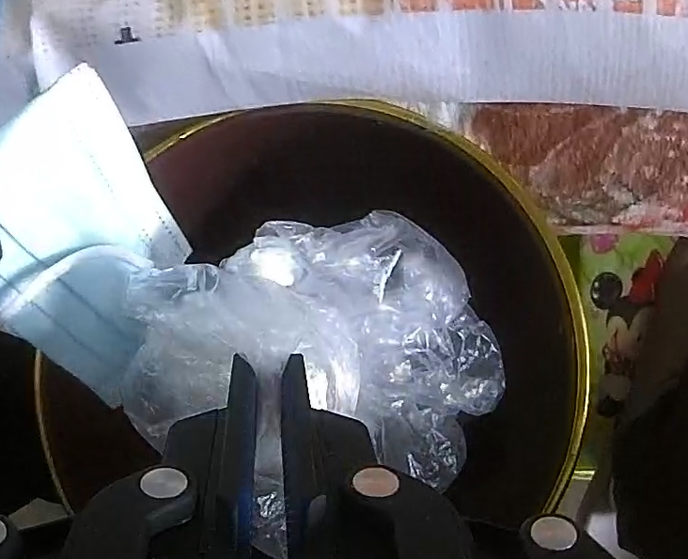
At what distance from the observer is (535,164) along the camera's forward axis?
25.8cm

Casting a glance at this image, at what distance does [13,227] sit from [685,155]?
0.264 meters

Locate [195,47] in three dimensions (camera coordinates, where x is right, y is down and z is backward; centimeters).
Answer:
(-6.2, -9.9, -22.7)

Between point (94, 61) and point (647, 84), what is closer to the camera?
point (647, 84)

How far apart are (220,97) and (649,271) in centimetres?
38.7

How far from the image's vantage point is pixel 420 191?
259 millimetres

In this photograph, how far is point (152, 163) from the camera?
26.1 cm

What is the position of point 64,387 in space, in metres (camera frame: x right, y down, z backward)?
(-0.138, 0.057, -0.262)

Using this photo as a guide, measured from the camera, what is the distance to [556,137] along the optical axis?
239mm

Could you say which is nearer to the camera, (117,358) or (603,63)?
(117,358)

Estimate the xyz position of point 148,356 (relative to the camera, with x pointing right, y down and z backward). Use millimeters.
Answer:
(-50, 20, -142)

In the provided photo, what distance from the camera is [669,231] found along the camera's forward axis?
328mm

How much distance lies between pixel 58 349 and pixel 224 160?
0.154 m

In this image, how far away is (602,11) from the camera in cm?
19.1

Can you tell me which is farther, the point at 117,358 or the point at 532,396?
the point at 532,396

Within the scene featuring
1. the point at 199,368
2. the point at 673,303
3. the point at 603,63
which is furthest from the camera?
the point at 673,303

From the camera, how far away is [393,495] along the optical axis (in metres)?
0.080

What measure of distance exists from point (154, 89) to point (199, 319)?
0.150 metres

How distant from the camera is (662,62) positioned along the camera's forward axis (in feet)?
0.640

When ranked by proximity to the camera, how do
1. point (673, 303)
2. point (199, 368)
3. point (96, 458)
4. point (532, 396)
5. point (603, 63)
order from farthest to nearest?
point (673, 303), point (96, 458), point (532, 396), point (603, 63), point (199, 368)

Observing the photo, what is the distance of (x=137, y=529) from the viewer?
6.9 cm

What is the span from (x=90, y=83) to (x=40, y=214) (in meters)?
0.038

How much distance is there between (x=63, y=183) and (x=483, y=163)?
15.9 centimetres
